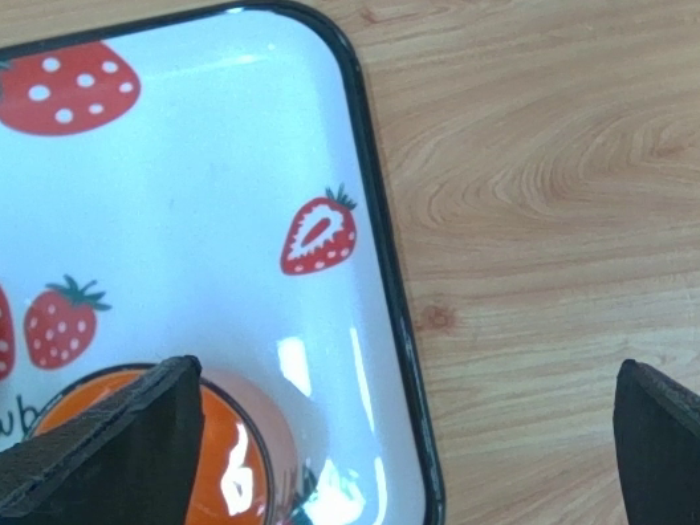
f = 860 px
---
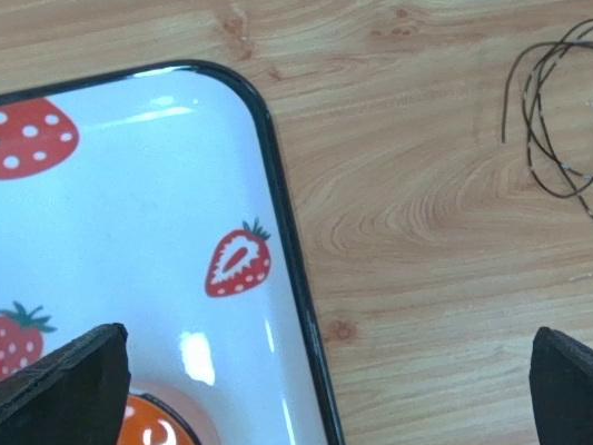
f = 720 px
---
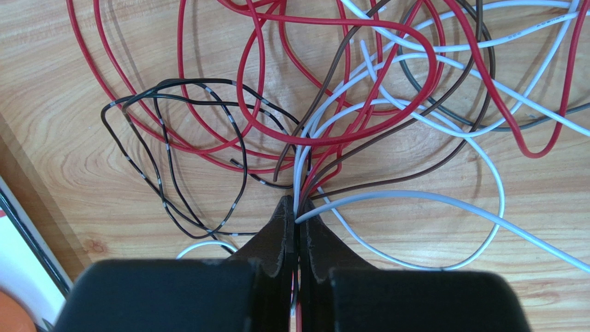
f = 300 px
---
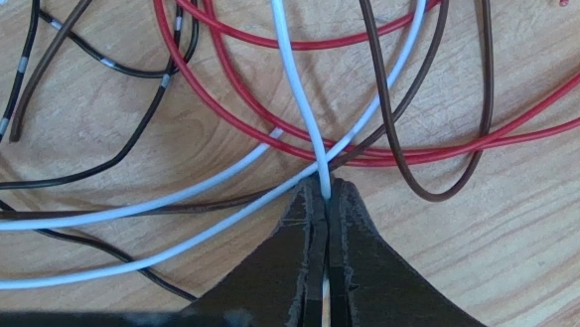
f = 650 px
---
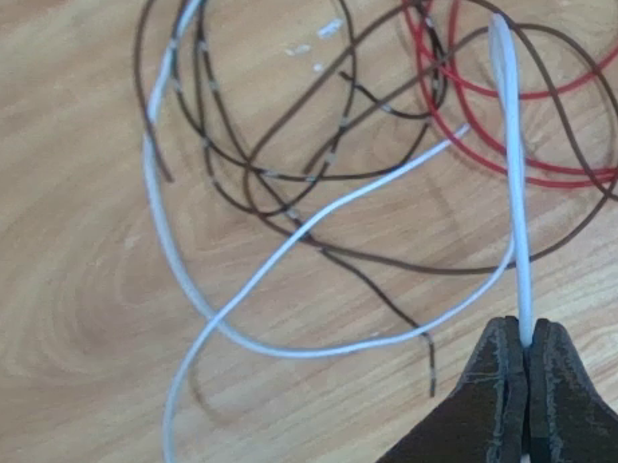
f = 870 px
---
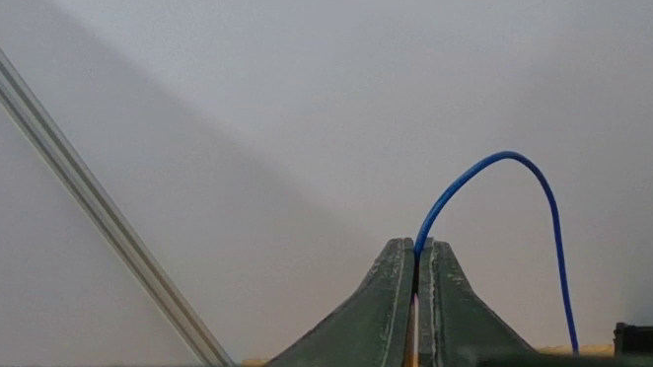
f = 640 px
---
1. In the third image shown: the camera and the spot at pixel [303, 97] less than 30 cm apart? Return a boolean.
true
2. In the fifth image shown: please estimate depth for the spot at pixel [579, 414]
~9.6 cm
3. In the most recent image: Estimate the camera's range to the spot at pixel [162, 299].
~111.5 cm
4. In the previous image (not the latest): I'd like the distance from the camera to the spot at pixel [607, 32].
~28.3 cm
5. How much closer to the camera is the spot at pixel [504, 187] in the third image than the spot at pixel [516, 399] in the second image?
22.7 cm
